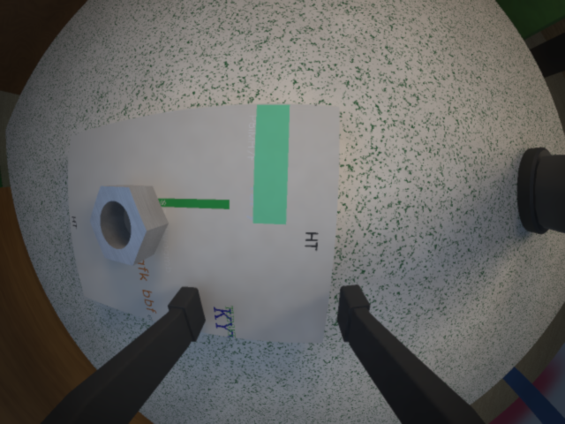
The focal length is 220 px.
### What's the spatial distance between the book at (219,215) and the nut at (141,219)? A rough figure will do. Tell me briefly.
I get 4 centimetres.

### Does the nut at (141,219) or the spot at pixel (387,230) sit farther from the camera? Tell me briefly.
It's the spot at pixel (387,230).

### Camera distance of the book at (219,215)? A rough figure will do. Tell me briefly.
The camera is 10 centimetres from the book at (219,215).

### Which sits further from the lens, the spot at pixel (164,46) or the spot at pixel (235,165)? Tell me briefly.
The spot at pixel (164,46) is more distant.

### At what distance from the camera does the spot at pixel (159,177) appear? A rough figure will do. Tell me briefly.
The camera is 10 centimetres from the spot at pixel (159,177).

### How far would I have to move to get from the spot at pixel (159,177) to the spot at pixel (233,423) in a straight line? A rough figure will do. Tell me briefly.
~28 centimetres

